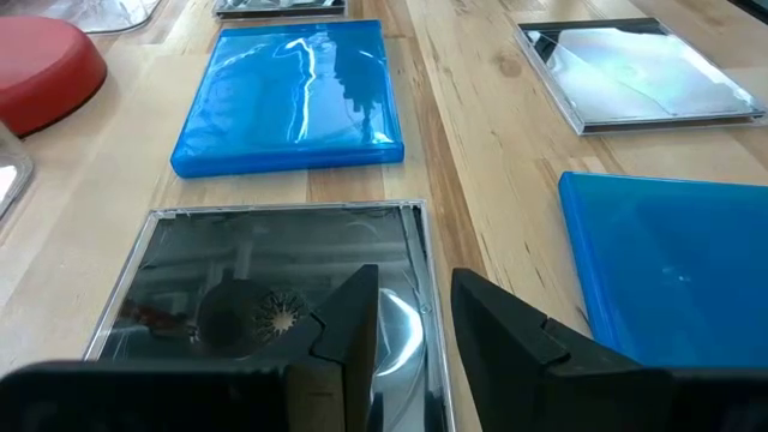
Operator: to point at the blue case @ (x=294, y=109) how must the gripper move in left right and up down
Robot: 2.8 in to the left, 1.4 in up
Operator: Along the approach vector, what's the offset from the TCP to the blue case @ (x=294, y=109)?
Robot: ~6.5 in
